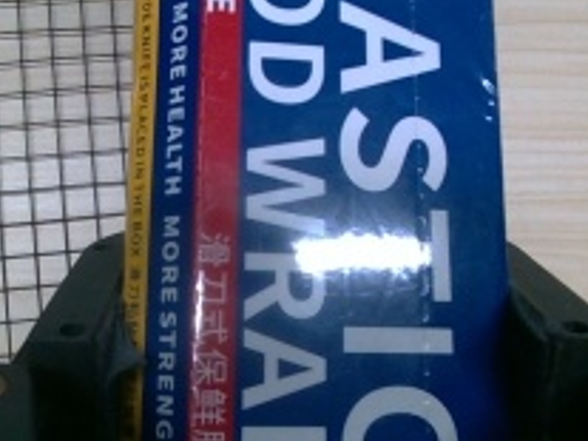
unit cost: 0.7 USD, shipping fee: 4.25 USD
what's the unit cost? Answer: The unit cost is 0.7 USD.
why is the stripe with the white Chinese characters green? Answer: It isn't green, the stripe with the white Chinese characters is red.
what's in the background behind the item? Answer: There's a dark wire grid on the left and a pale wood-grain surface on the right.
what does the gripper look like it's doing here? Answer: It seems to be grasping a box of plastic food wrap, or lining up to.
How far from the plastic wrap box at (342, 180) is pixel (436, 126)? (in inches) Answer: 0.6 inches
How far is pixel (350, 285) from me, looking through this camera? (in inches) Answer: 3.1 inches
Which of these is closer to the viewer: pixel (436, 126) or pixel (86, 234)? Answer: pixel (436, 126)
